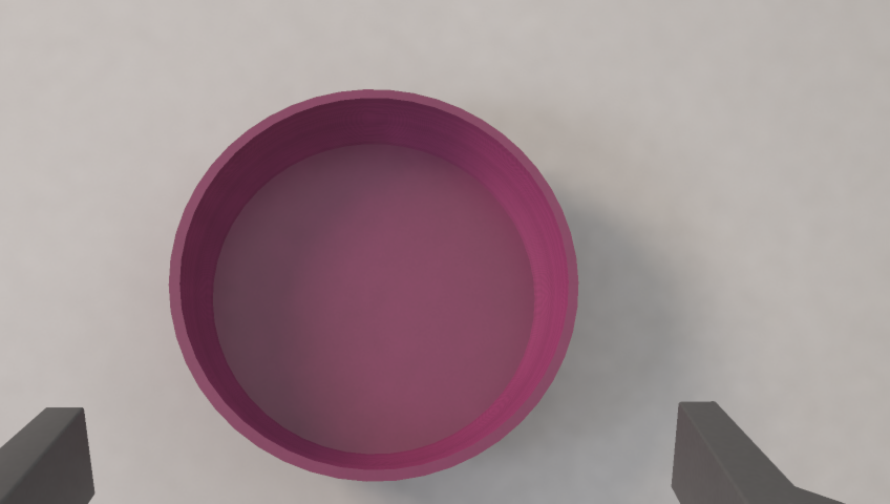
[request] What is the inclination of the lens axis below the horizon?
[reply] approx. 71°
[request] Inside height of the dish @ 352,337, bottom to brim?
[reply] approx. 2 centimeters
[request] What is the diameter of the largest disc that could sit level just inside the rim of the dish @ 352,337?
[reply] approx. 10 centimeters
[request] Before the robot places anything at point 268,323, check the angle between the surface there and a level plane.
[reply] approx. 0°
